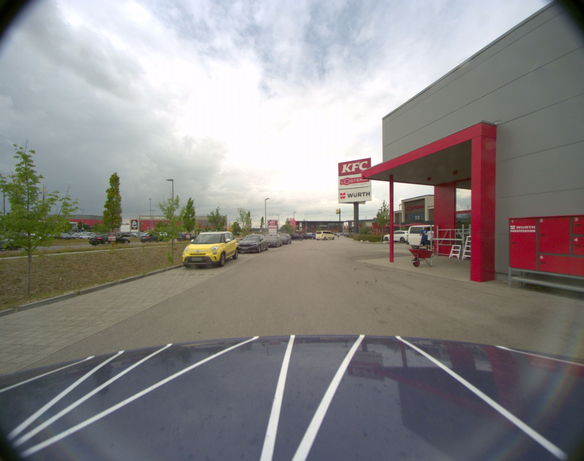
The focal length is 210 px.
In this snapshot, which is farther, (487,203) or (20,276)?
(20,276)

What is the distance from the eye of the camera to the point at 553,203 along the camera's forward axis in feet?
15.3

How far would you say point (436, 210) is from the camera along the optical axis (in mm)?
11611

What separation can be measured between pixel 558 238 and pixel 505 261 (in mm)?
1448

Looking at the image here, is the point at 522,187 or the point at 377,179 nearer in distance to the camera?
the point at 522,187

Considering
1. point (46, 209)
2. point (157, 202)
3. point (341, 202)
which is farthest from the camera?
point (341, 202)

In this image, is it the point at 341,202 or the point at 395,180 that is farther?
the point at 341,202

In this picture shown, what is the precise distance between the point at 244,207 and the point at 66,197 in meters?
21.0

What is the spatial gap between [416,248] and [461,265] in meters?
8.13

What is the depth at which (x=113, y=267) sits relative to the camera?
13575 mm

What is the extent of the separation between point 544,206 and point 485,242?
1342 millimetres

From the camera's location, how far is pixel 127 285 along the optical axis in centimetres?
681

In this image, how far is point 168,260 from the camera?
1535 cm

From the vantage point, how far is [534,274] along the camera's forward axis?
4.53 m

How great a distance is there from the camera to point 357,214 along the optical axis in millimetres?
52464

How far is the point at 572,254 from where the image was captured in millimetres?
4057

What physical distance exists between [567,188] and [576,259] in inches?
64.8

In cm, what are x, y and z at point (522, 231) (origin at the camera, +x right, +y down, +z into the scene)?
(524, -2, 469)

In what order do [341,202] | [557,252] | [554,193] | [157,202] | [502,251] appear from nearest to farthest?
1. [557,252]
2. [554,193]
3. [502,251]
4. [157,202]
5. [341,202]

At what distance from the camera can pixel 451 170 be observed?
8.24 metres

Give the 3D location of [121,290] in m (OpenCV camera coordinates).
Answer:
(-5.35, 1.79, 6.40)

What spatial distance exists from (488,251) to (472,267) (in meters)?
0.62

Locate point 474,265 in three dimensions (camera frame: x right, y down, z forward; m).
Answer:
(4.92, 0.90, 5.56)
